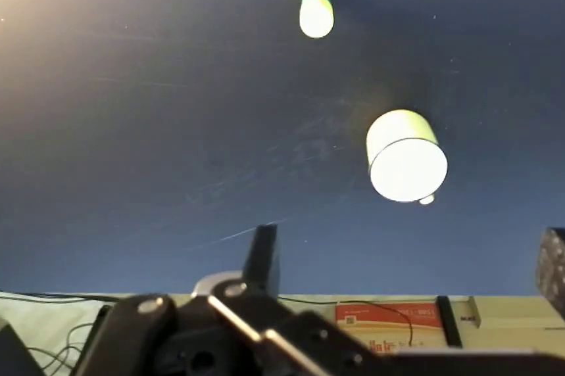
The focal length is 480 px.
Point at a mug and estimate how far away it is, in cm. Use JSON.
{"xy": [401, 124], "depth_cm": 59.8}
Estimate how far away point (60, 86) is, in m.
0.610
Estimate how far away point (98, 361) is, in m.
0.091
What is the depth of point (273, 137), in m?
0.661
